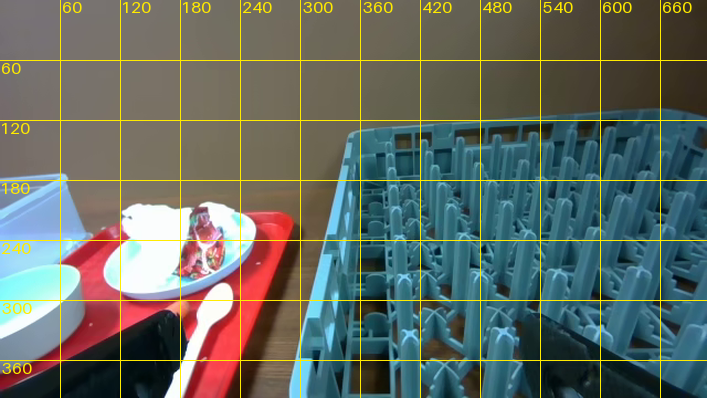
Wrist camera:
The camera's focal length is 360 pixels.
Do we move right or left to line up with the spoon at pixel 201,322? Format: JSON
{"value": "left"}
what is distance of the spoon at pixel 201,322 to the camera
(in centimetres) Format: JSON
{"value_cm": 35.0}
